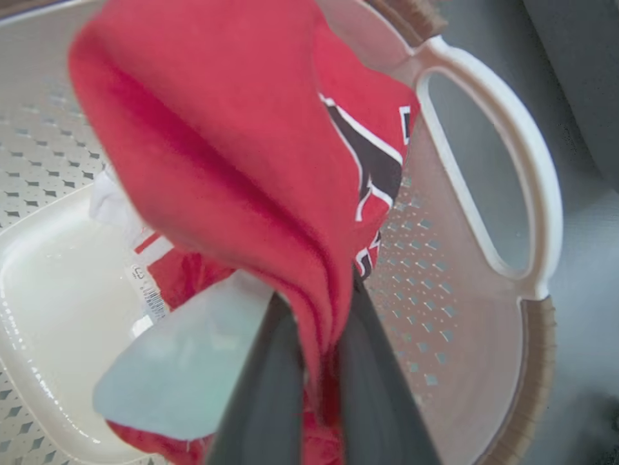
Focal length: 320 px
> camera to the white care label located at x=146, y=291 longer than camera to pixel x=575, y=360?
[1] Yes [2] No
2
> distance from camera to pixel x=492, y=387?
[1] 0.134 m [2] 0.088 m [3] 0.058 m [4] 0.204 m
1
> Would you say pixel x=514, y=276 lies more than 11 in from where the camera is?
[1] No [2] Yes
1
